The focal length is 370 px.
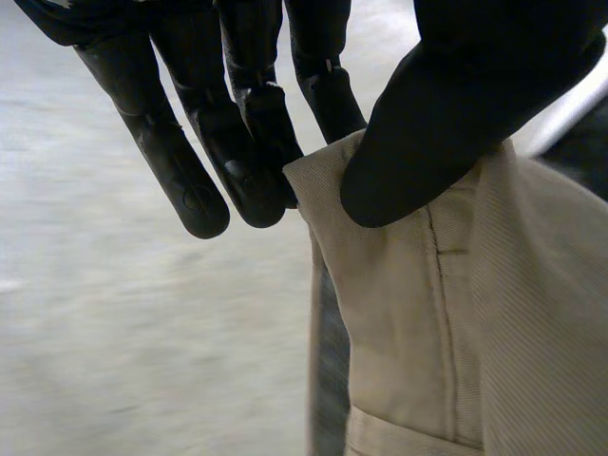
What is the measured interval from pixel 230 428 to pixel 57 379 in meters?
0.256

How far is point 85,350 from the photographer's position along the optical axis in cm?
55.5

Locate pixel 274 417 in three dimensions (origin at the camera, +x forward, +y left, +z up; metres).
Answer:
(0.589, 0.049, -0.296)

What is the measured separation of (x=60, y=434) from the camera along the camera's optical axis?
1.602 feet

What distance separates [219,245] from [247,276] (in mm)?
86

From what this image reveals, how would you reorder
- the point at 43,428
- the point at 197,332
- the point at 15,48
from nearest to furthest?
the point at 43,428, the point at 197,332, the point at 15,48

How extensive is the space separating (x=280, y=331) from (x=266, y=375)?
85 mm

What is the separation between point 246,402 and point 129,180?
0.492 metres

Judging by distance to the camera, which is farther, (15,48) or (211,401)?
(15,48)

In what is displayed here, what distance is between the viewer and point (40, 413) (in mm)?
494

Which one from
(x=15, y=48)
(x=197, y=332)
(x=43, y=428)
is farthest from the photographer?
(x=15, y=48)

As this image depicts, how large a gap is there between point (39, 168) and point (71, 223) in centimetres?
14.5

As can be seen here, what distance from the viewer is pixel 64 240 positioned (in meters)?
0.642

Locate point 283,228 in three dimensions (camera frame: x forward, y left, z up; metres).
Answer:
(0.825, 0.047, 0.006)

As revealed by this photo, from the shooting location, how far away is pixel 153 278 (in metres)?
0.656

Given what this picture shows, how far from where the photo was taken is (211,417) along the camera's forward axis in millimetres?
559

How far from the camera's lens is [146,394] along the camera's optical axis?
548 millimetres

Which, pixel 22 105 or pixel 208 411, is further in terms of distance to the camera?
pixel 22 105

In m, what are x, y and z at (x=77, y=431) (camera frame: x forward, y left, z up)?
(0.496, 0.305, -0.270)

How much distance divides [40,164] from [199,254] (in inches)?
13.83

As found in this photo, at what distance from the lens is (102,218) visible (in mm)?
692

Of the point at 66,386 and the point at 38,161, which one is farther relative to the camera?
the point at 38,161

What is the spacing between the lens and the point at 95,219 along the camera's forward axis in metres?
0.684
